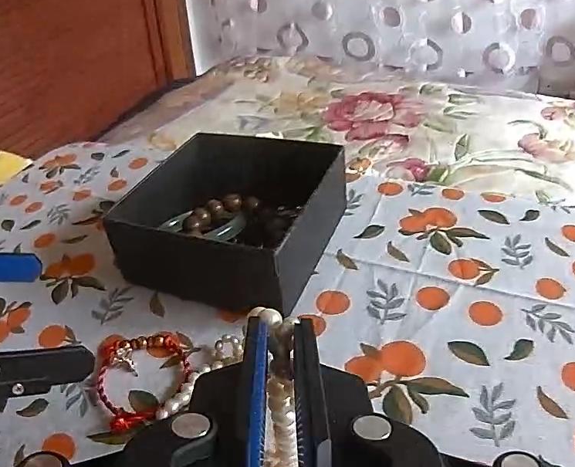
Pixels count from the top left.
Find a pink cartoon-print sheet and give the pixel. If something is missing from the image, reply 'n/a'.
n/a
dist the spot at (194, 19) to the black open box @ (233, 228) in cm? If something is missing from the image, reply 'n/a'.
About 229.3 centimetres.
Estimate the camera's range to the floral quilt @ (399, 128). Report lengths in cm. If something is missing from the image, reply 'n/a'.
About 111.1 centimetres.
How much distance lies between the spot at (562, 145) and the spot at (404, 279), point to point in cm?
About 91.9 centimetres.
